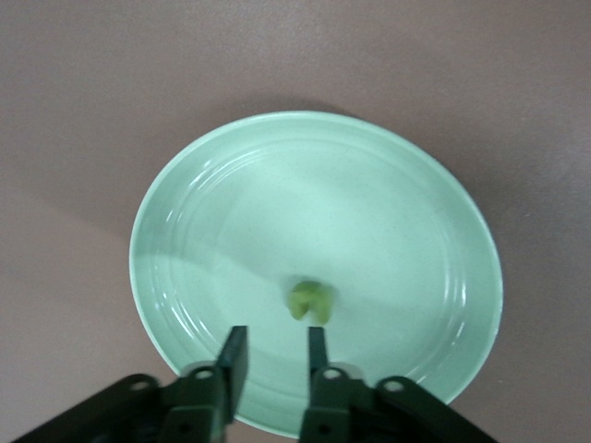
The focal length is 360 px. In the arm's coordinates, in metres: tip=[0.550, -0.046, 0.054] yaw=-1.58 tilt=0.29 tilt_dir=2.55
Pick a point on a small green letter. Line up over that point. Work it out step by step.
Small green letter: at (310, 300)
Where the gripper would land: (293, 308)
Offset right in the picture: about 0.011 m
Offset up in the picture: about 0.008 m
Picture right, in the arm's axes = (cos(yaw), sin(yaw)) = (cos(-1.58), sin(-1.58)) = (-0.009, -1.000)
Picture up, in the arm's axes = (-sin(yaw), cos(yaw)) = (1.000, -0.009)
Move = offset right * picture right + offset up * picture up = 0.011 * (-0.009, -1.000) + 0.008 * (1.000, -0.009) = (0.008, -0.011) m
Goal = tip + move = (0.550, -0.046) + (0.008, -0.011) = (0.558, -0.057) m
Length of the move = sqrt(0.008^2 + (-0.011)^2) = 0.014 m
Lined up before moving (within 0.02 m)? 0.014 < 0.02, so yes
